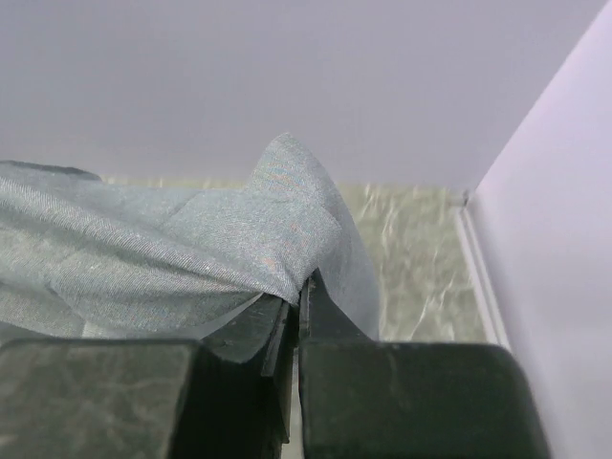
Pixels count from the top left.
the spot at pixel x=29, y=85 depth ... 53.8 centimetres
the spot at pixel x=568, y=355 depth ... 51.6 centimetres
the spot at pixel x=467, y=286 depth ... 65.6 centimetres
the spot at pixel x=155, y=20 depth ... 46.5 centimetres
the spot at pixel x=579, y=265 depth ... 49.7 centimetres
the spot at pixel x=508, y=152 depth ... 66.4 centimetres
